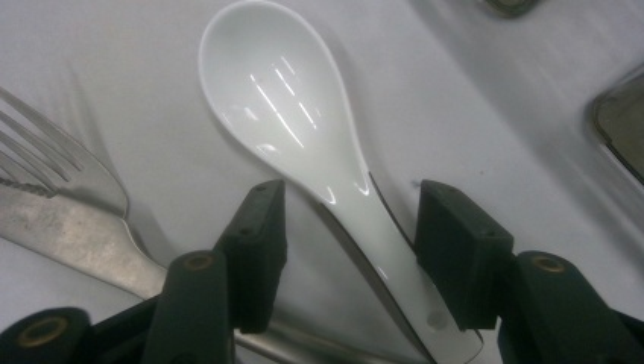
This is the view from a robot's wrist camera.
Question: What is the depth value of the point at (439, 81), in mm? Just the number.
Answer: 122

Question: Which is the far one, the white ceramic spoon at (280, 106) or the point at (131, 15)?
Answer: point at (131, 15)

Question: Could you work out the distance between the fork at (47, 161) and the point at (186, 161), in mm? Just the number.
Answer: 52

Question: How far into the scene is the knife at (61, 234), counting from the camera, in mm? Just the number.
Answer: 108

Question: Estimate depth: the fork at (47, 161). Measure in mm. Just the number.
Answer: 121

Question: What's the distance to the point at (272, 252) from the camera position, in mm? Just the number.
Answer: 76

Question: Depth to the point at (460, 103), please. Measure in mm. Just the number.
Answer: 121

